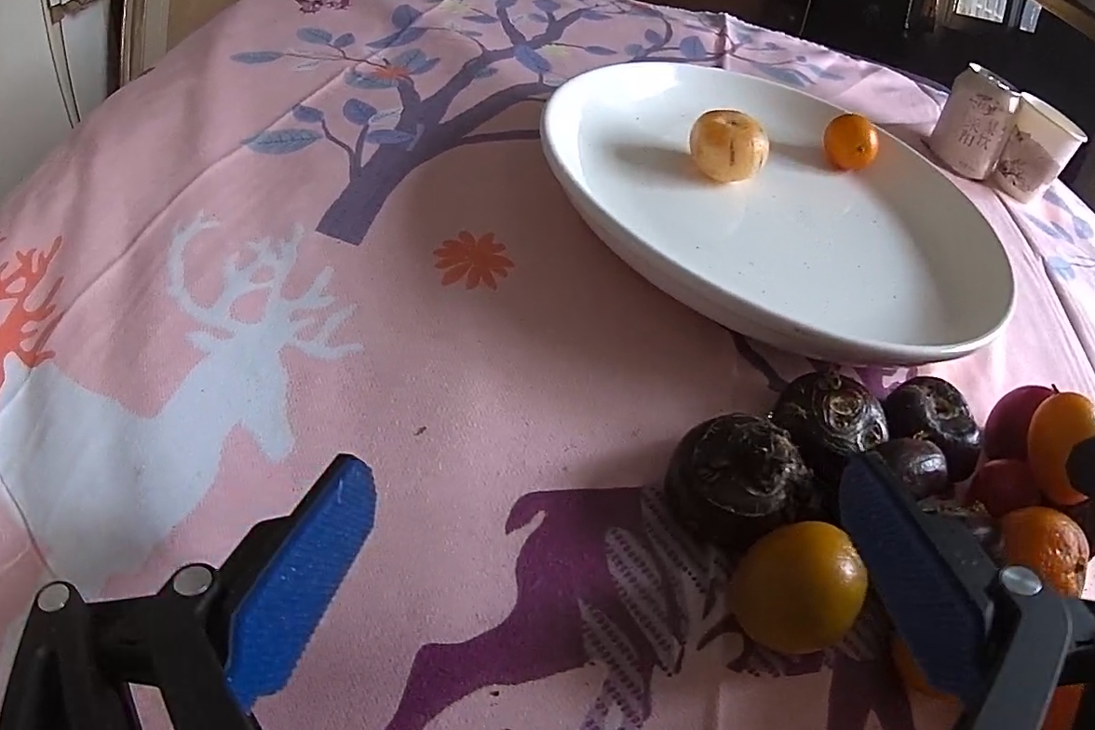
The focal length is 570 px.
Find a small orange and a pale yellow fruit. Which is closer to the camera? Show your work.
Small orange: pixel (849, 141), depth ≈ 32.4 cm
Pale yellow fruit: pixel (728, 143), depth ≈ 28.1 cm
Depths: 28.1 < 32.4
Closer: pale yellow fruit
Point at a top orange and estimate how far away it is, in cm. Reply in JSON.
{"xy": [1061, 439], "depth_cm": 14.6}
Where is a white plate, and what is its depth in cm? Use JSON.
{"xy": [801, 332], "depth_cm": 17.7}
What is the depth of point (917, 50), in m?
1.04
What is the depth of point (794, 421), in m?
0.18
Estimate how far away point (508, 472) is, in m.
0.17
